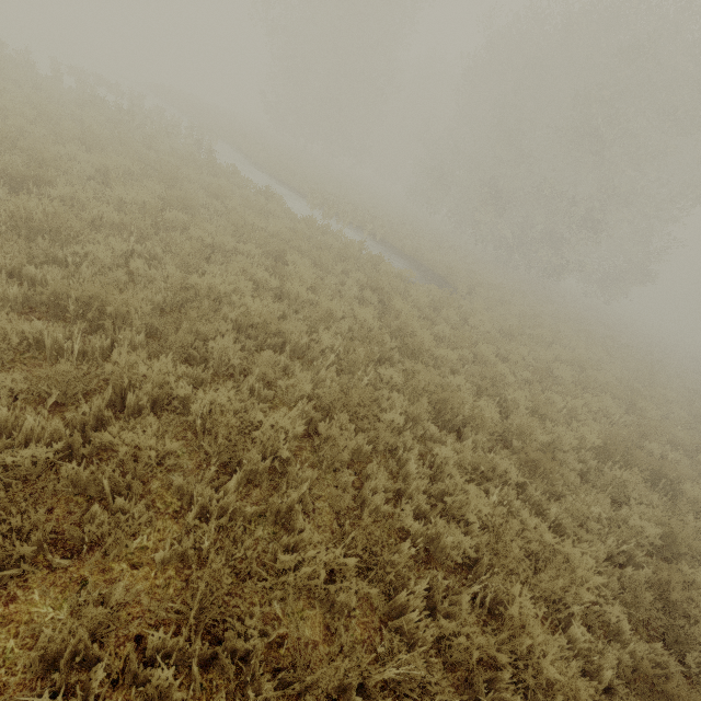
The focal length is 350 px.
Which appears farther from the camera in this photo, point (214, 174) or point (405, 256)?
point (405, 256)

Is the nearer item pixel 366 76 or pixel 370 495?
pixel 370 495

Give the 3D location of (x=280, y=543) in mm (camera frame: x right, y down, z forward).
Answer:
(-610, 1696, 3074)

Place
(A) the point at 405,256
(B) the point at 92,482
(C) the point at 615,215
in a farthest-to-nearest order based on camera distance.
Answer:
(C) the point at 615,215, (A) the point at 405,256, (B) the point at 92,482

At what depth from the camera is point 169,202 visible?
7.93 metres

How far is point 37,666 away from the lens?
200 cm

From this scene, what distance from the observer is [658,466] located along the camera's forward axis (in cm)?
720

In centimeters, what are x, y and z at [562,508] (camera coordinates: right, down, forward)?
(291, 217, 480)

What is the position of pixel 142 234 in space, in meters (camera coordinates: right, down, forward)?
(-3.96, -2.20, 6.68)

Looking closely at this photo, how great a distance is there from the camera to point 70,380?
3.36m

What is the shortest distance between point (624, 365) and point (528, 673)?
55.9ft

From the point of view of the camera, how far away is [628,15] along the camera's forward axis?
19.3m

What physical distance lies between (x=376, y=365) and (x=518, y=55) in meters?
33.1

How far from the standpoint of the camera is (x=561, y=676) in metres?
2.76

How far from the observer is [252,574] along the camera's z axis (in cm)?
291

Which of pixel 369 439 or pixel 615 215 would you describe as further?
pixel 615 215

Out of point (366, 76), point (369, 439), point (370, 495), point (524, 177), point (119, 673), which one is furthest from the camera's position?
point (366, 76)

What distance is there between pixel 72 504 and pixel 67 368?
1.24 metres

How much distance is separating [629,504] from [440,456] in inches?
158
